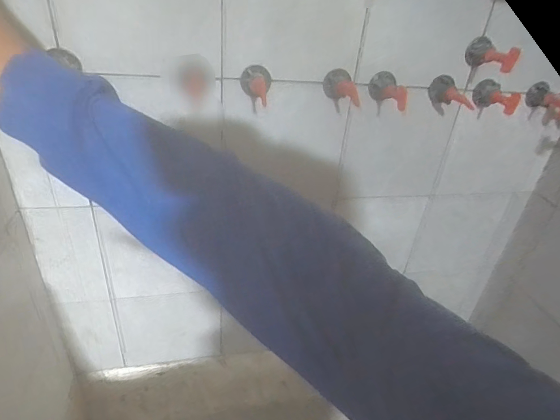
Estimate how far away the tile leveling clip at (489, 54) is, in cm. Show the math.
Endpoints: (467, 47), (515, 64)
Real size ~ 5.7 cm
Apparent size = sqrt((515 - 467)**2 + (64 - 47)**2) = 51 px
Focal length ~ 370 px
Distance from the camera = focal length * real size / apparent size = 370 * 5.7 / 51 = 41.4 cm
